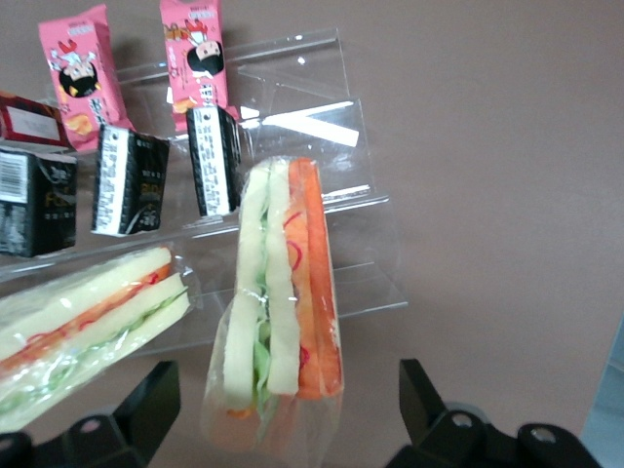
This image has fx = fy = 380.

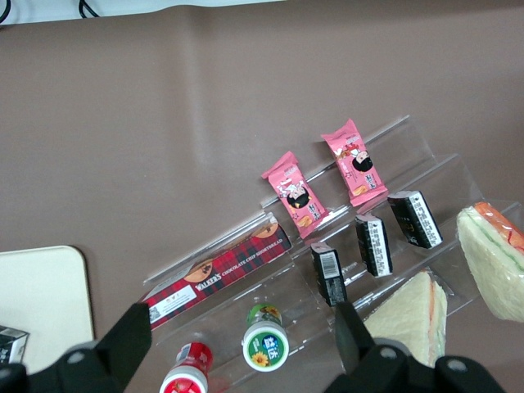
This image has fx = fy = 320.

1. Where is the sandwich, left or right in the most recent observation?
Right.
